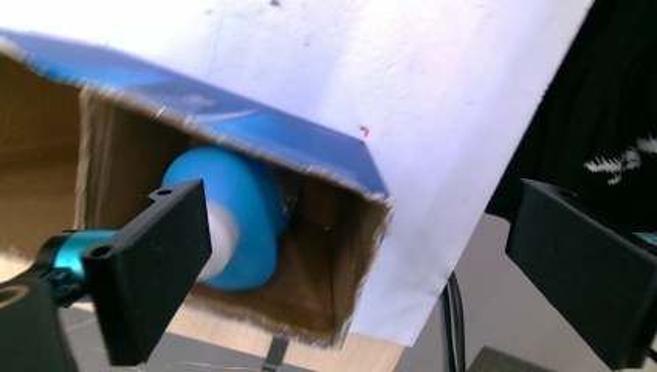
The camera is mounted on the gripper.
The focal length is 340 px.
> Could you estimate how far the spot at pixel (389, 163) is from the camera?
~13.0 inches
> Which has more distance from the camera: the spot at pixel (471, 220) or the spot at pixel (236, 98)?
the spot at pixel (471, 220)
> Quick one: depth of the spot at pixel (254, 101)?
~12.0 inches
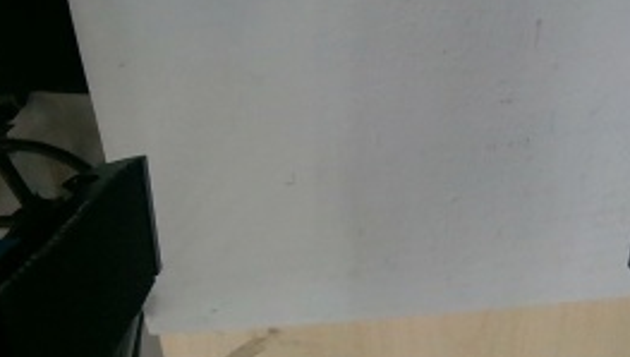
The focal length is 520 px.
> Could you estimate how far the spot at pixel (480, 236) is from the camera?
~12.6 inches
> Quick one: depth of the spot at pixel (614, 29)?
~10.5 inches
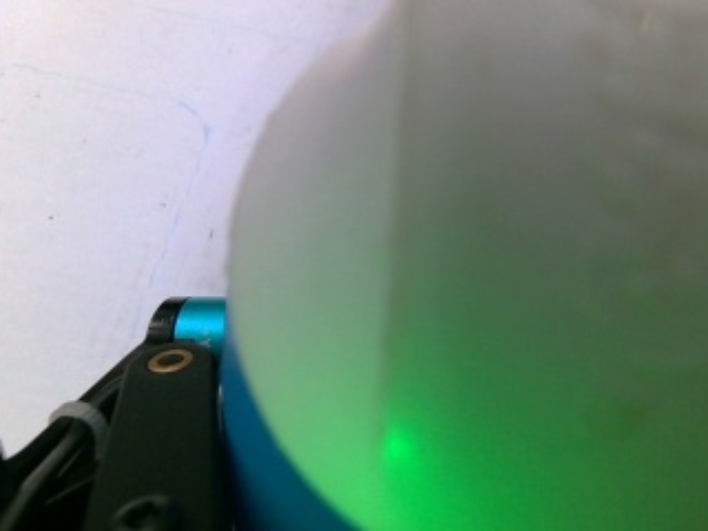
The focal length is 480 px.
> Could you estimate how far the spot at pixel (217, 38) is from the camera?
~14.2 inches
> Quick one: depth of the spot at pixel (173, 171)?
~13.0 inches
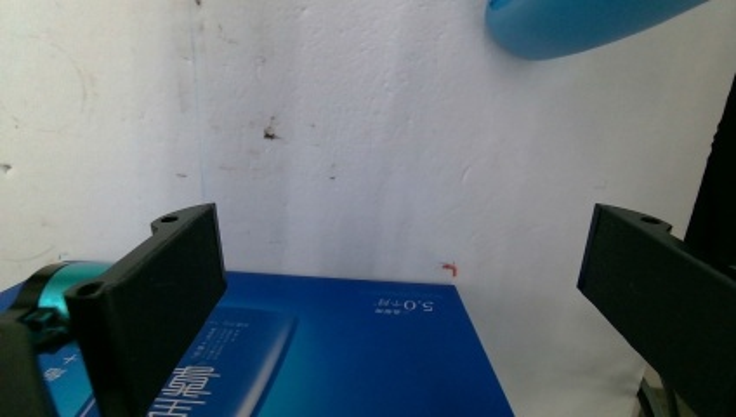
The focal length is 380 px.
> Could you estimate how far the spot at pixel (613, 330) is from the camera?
~10.0 inches
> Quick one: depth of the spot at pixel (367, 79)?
~8.1 inches
